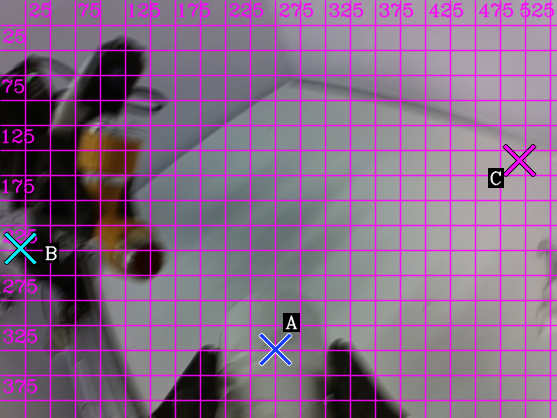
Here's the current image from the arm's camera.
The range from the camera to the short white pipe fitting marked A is 0.08 meters.
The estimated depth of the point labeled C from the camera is 0.38 meters.
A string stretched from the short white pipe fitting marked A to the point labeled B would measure 0.54 meters.
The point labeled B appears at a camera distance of 0.38 meters.
